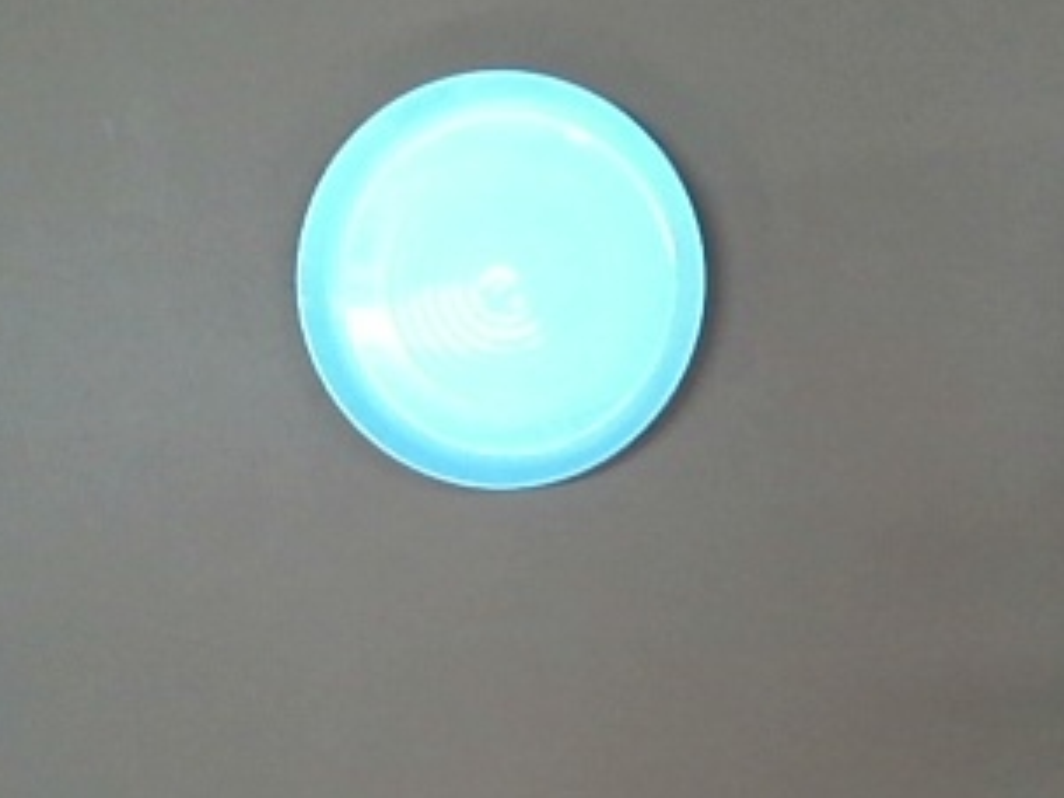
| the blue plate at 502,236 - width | 18.5 cm |
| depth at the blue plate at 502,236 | 61.8 cm |
